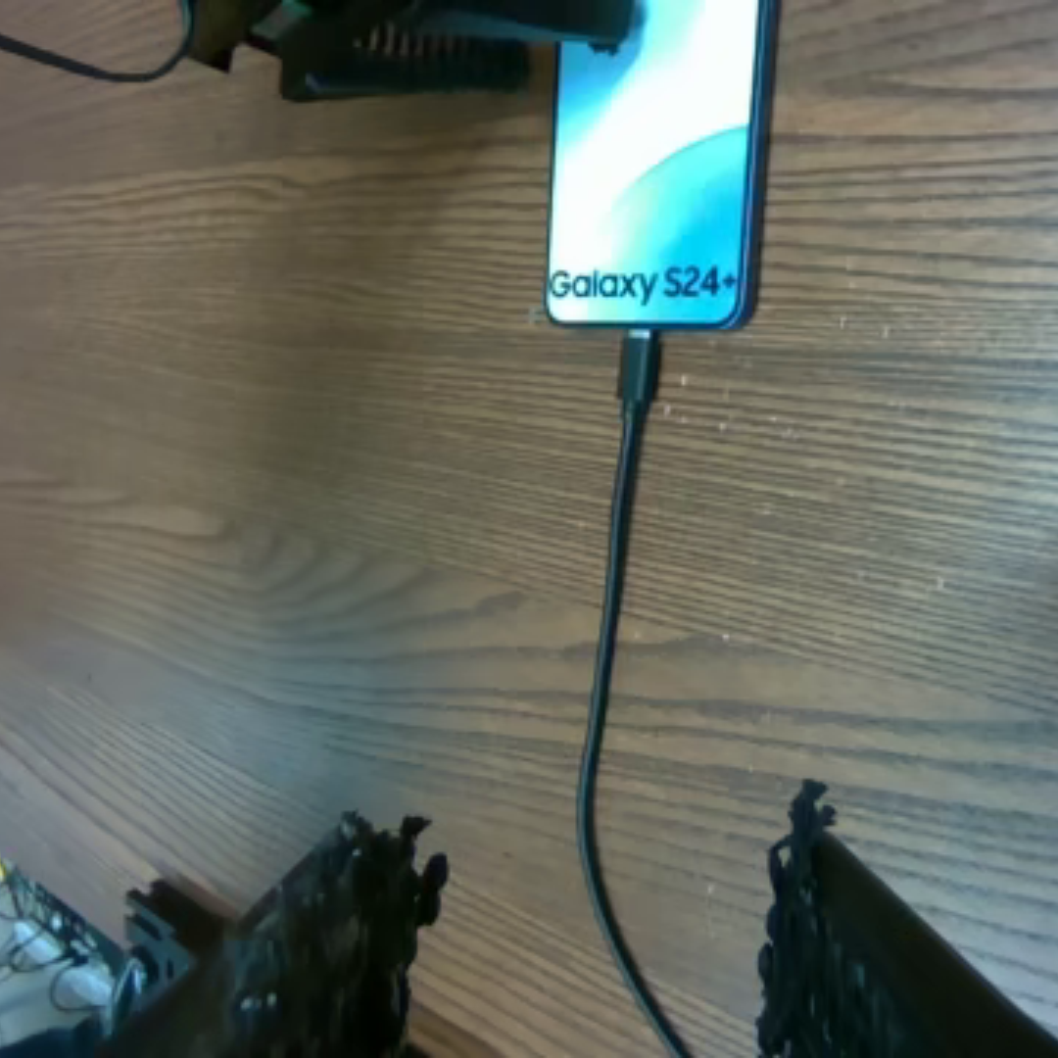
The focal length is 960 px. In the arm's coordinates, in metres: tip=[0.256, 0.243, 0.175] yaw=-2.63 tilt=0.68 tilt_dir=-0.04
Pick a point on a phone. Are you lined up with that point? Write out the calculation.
Phone: pixel (659, 104)
Spot straight below the gripper: (1013, 609)
Gap right in the picture: about -0.104 m
Gap up in the picture: about 0.143 m
Picture right, in the arm's axes = (cos(yaw), sin(yaw)) = (cos(-2.63), sin(-2.63)) = (-0.872, -0.490)
Picture up, in the arm's axes = (-sin(yaw), cos(yaw)) = (0.490, -0.872)
Move = gap right * picture right + gap up * picture up = -0.104 * (-0.872, -0.490) + 0.143 * (0.490, -0.872) = (0.161, -0.074) m
Target = tip + move = (0.256, 0.243) + (0.161, -0.074) = (0.417, 0.169) m
Distance to move = sqrt(0.161^2 + (-0.074)^2) = 0.177 m
Lined up (within 0.02 m)? 0.177 >= 0.02, so no
